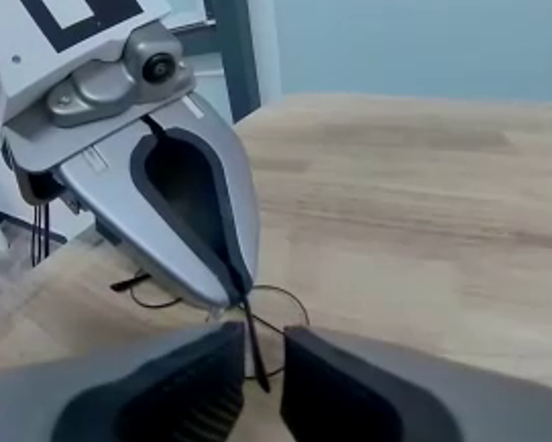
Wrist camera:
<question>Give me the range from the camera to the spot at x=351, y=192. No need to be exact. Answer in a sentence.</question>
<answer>That's 10 inches.</answer>
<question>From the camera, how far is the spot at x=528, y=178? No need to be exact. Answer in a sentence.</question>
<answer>The depth is 10 inches.</answer>
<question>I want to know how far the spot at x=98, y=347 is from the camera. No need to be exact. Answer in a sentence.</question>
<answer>Its depth is about 6 inches.</answer>
